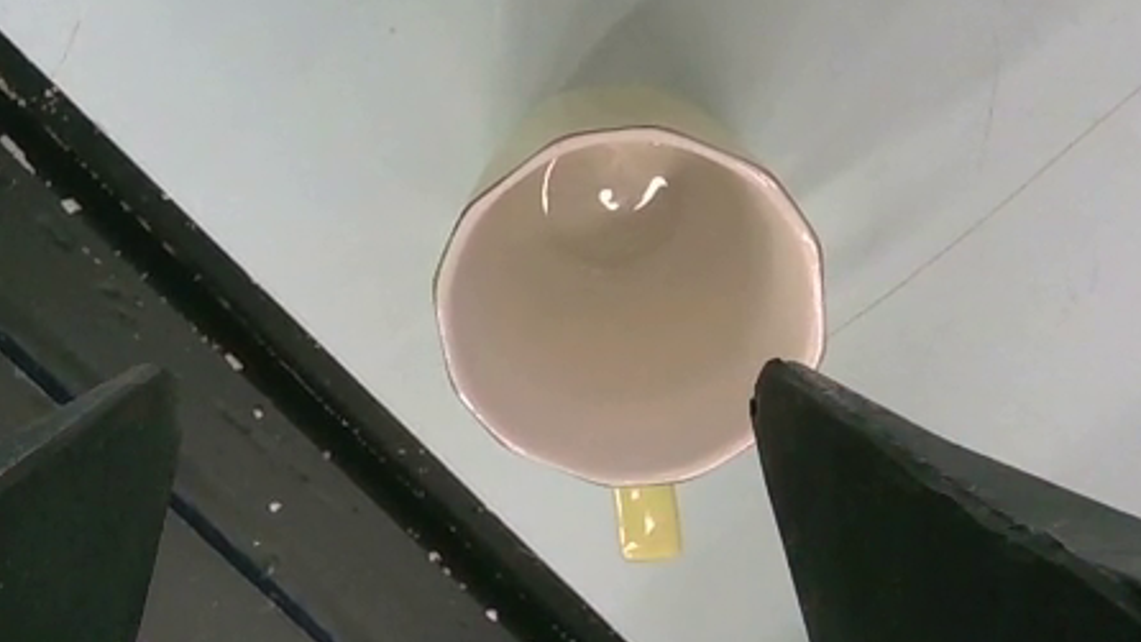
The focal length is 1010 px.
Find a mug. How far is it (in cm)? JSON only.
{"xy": [628, 267], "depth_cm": 31.1}
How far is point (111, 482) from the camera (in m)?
0.122
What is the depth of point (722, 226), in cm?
28.2
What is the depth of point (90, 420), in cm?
11.7
